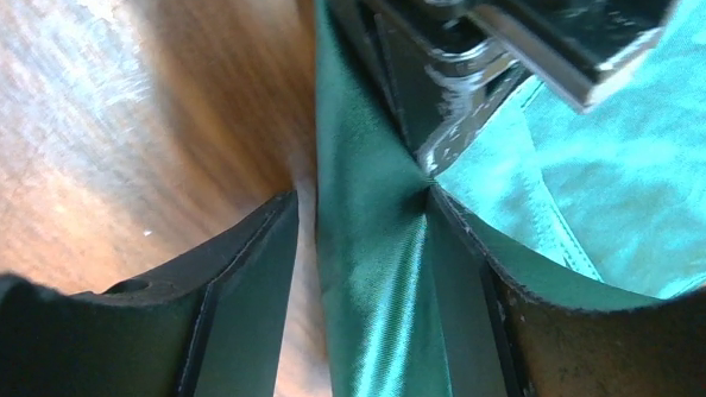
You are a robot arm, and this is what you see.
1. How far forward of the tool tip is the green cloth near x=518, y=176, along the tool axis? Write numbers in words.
Two centimetres.
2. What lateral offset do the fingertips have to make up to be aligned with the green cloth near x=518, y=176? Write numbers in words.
Right by six centimetres.
